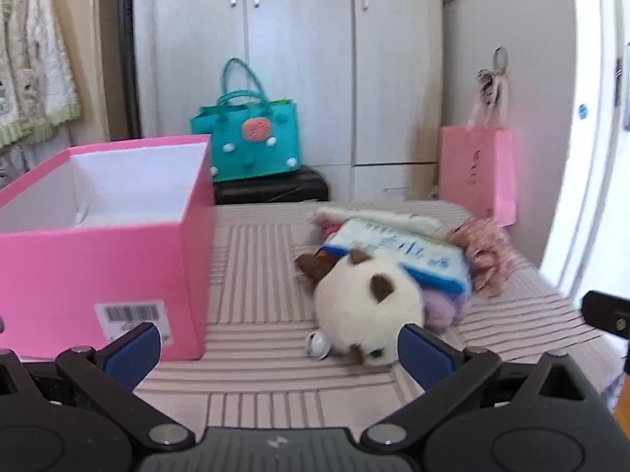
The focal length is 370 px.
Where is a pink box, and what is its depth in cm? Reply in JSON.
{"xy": [97, 241], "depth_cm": 19.8}
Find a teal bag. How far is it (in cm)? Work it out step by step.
Location: (255, 136)
Edges: (190, 125), (296, 110)
Size in the image = √((296 − 190)² + (125 − 110)²) = 107 px
Real size ≈ 28.7 cm
Depth = focal length × real size / size in the image = 370 × 28.7 / 107 = 99.2 cm
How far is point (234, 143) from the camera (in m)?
0.961
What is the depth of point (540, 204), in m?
0.727
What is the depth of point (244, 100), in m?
1.073
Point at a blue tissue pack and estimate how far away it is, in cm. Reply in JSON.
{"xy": [437, 264], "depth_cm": 27.4}
